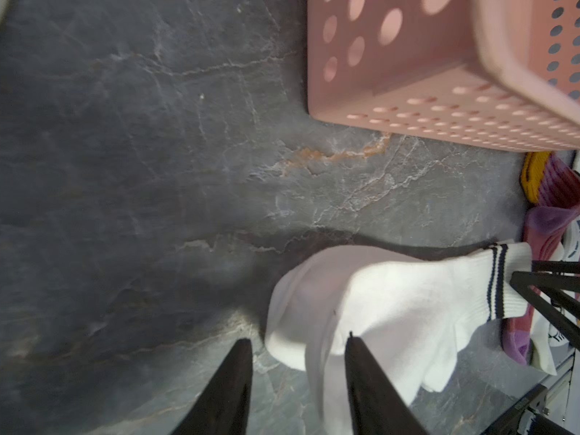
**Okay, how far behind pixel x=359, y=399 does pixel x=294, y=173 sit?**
~58 mm.

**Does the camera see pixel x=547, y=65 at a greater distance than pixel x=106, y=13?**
Yep.

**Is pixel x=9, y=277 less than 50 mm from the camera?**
Nope.

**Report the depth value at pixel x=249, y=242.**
~117 mm.

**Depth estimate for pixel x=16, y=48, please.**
~74 mm.

